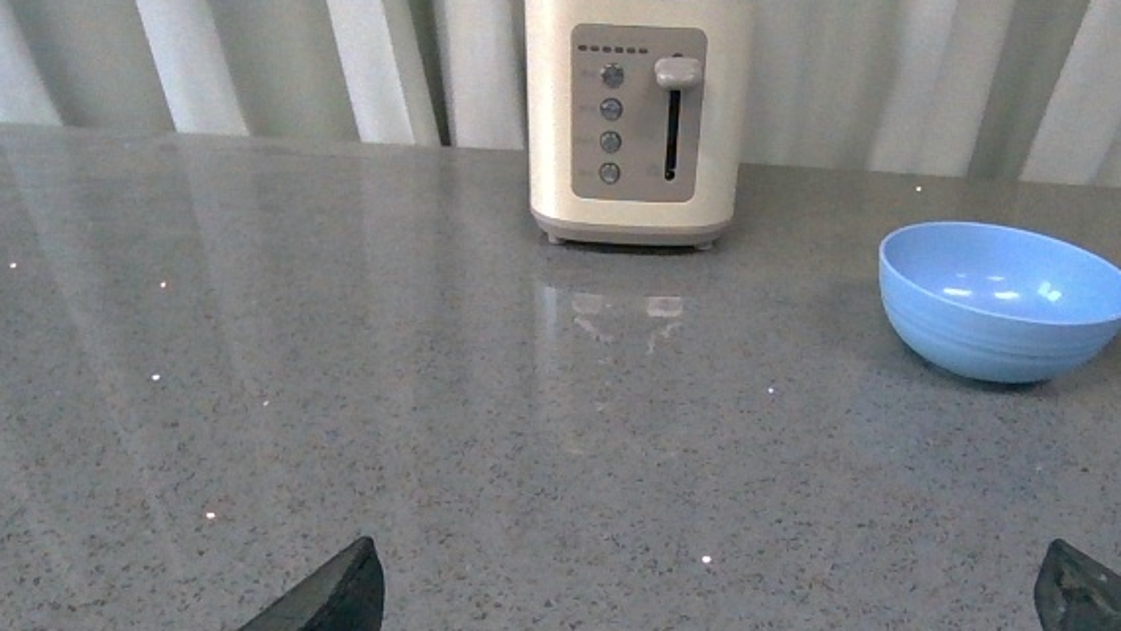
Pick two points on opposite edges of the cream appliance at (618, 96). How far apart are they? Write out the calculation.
Real size ≈ 14.2 cm
Opposite edges: (528, 92), (745, 102)
Apparent size = √((745 − 528)² + (102 − 92)²) = 217 px
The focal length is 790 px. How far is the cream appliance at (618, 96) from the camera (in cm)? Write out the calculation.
Depth = focal length × real size / apparent size = 790 × 14.2 / 217 = 51.7 cm
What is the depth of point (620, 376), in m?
0.425
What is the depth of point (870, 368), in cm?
44.2
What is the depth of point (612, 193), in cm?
53.4
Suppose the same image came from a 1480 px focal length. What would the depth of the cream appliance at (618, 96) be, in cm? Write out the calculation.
Depth = focal length × real size / apparent size = 1480 × 14.2 / 217 = 96.8 cm
